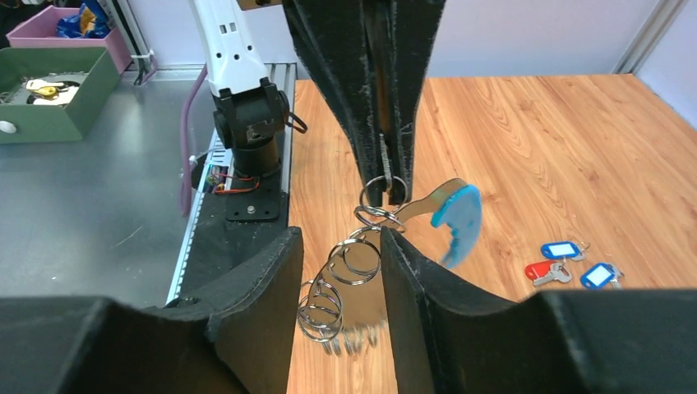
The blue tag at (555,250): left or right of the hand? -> right
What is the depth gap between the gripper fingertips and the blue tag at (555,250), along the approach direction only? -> 14.9 cm
